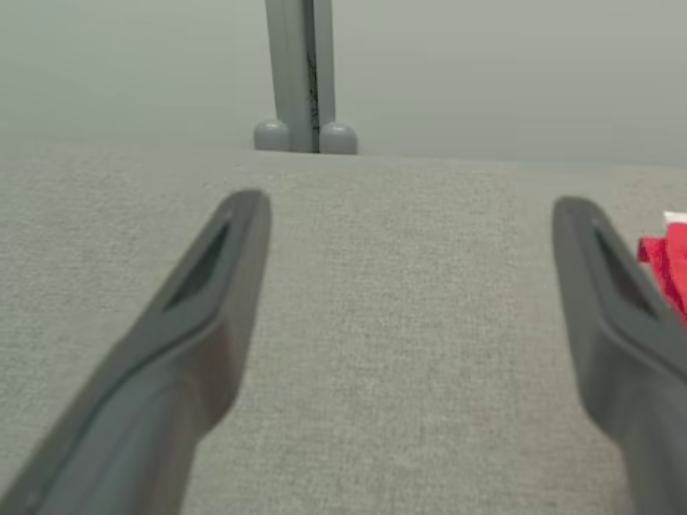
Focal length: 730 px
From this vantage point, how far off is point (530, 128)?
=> The depth is 71.5 centimetres.
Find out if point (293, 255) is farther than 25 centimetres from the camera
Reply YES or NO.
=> YES
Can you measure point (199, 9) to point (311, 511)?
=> Estimated: 57.4 centimetres.
